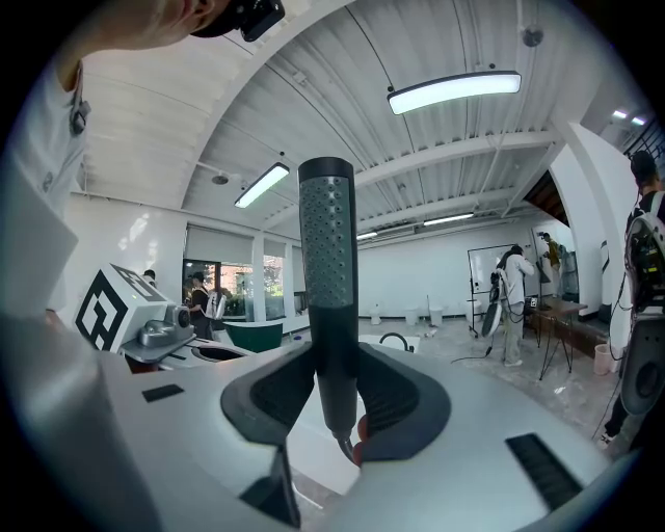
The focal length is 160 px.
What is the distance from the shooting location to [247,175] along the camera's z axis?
1896mm

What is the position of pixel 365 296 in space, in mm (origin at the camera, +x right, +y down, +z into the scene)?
(1001, 968, 5351)

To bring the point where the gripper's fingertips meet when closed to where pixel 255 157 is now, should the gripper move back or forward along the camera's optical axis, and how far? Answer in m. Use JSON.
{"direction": "forward", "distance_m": 1.500}

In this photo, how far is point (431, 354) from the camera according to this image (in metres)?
2.101

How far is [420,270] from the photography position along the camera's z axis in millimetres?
4428

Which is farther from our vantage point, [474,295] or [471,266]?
[474,295]

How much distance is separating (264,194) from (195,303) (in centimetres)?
220.6

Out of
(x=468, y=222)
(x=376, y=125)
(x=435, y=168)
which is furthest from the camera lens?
(x=468, y=222)

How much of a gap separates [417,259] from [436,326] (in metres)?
2.068

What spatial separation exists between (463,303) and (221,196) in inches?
246.02

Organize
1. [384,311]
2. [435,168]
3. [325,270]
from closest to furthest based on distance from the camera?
1. [325,270]
2. [435,168]
3. [384,311]

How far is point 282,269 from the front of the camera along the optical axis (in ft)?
13.893

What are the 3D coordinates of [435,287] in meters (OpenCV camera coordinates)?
(2.936, 0.543, 4.158)

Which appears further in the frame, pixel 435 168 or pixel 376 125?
pixel 435 168

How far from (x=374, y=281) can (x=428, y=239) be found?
218.5cm

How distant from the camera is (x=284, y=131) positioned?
1.323 meters

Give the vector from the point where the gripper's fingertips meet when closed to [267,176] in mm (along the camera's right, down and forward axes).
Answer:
(-798, -1139, 1476)

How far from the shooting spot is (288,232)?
4188 millimetres

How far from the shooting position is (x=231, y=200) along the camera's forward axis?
2408mm

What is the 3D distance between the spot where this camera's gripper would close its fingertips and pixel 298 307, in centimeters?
487.0

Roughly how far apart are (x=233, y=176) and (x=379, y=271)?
15.268ft

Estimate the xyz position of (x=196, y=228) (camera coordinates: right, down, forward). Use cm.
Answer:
(-276.9, -81.2, 244.2)

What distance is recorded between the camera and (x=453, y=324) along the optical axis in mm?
3281

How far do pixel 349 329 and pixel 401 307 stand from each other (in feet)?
16.940

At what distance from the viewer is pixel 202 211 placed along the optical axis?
2.335m

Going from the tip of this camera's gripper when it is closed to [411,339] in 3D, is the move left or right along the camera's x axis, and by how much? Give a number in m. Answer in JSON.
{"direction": "right", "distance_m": 0.886}

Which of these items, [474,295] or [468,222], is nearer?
[474,295]
